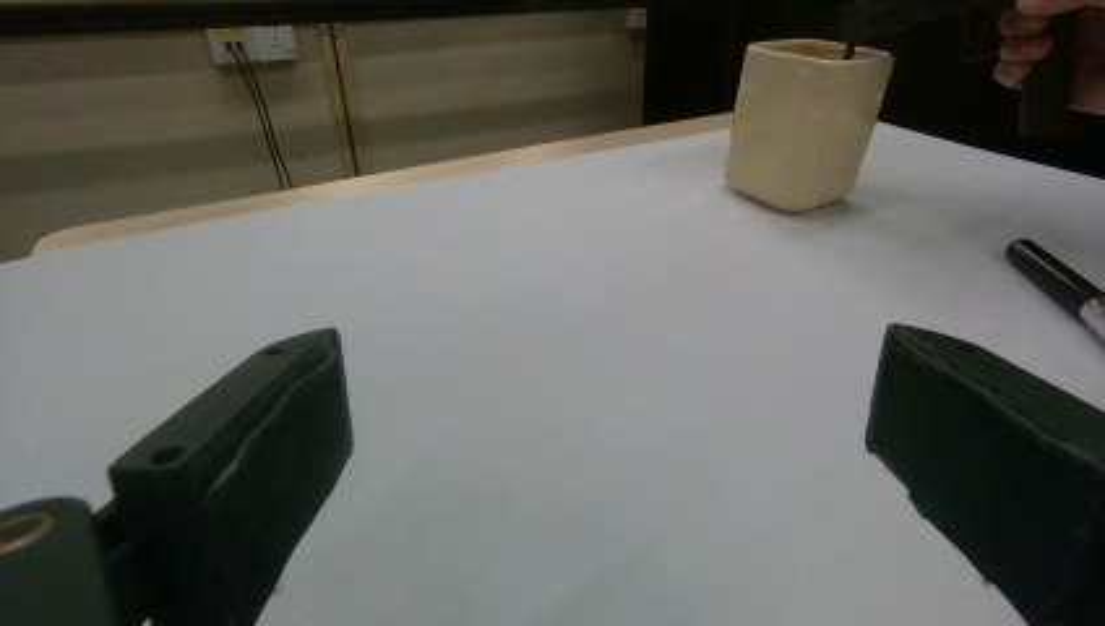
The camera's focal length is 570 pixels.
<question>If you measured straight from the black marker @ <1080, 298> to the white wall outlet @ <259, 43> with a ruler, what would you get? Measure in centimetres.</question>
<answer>Approx. 145.1 cm</answer>
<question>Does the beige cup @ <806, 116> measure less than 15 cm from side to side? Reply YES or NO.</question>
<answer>YES</answer>
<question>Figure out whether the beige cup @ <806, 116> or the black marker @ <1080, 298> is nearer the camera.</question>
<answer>The black marker</answer>
